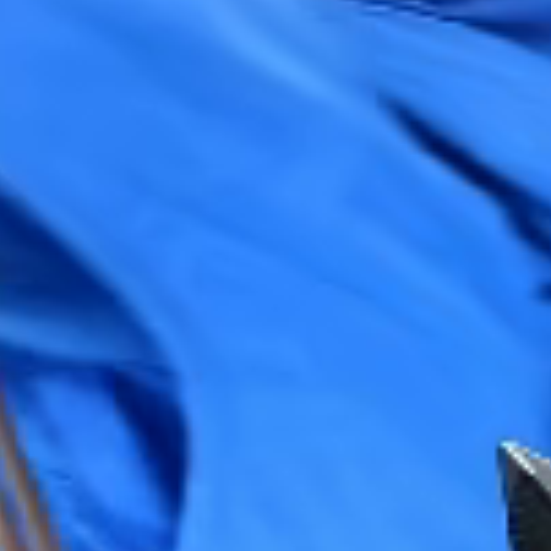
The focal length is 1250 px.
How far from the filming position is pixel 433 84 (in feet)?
1.480

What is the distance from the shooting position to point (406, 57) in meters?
0.461

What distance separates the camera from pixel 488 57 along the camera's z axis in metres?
0.457

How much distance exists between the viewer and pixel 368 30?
0.474 m

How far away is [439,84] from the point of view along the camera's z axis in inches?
17.75

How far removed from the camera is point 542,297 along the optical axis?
0.428 meters

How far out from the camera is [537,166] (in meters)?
0.432
